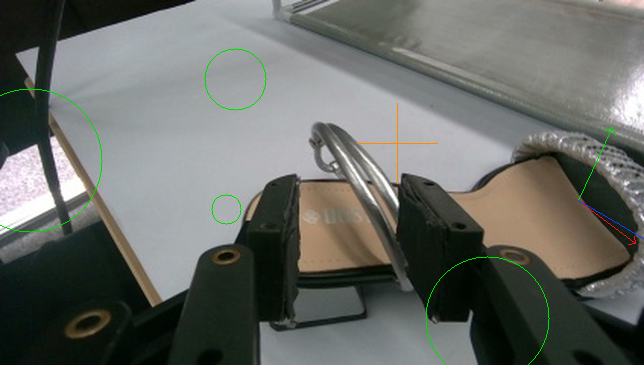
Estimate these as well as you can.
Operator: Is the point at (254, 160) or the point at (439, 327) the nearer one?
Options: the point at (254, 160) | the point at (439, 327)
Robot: the point at (439, 327)
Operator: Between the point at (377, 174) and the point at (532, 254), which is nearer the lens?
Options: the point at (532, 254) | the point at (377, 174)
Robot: the point at (532, 254)
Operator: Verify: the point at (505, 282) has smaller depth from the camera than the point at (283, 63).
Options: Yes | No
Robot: Yes
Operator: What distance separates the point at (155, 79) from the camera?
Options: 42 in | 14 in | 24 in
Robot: 14 in
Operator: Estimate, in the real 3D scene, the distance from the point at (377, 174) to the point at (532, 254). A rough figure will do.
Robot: 2 in
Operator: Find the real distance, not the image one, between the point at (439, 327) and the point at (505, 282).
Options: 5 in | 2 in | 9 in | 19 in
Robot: 5 in
